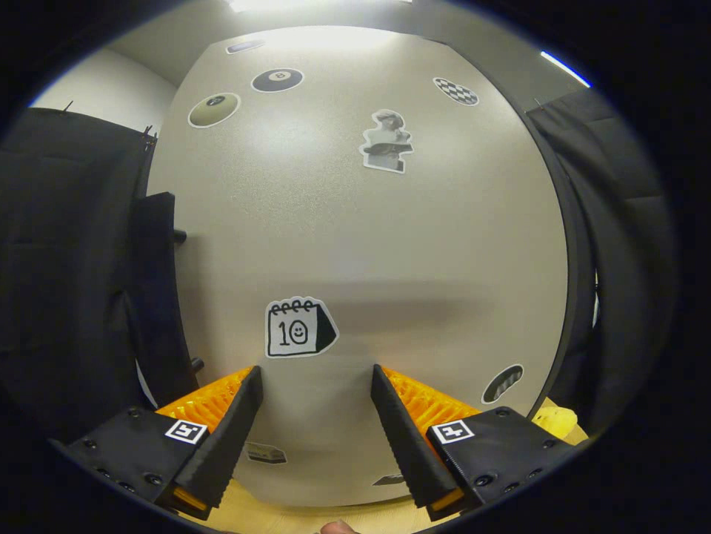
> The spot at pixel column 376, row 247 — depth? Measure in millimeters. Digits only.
138
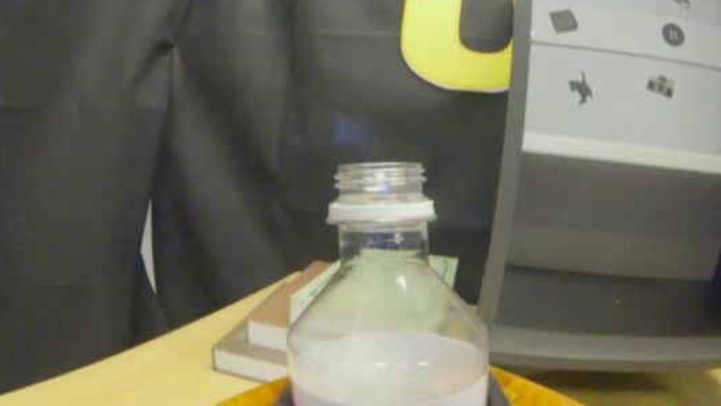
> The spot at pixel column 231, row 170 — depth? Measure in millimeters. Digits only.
488
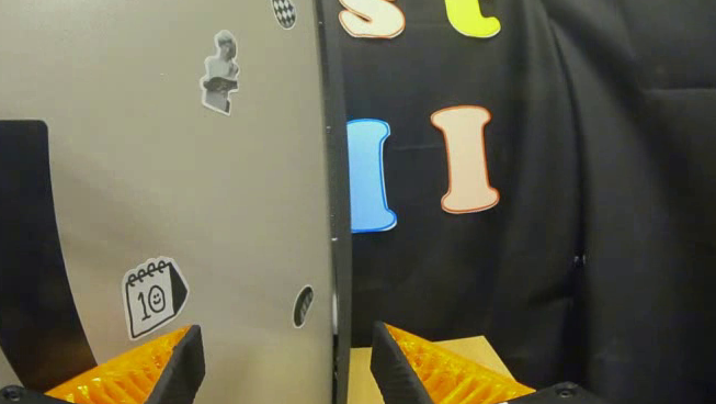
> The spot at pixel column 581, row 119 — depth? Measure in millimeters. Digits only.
772
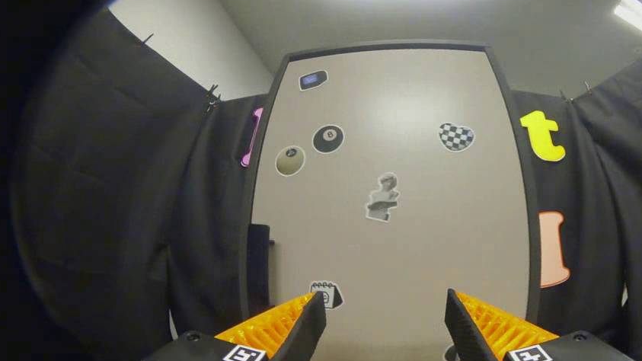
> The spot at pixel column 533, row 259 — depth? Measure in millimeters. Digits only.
176
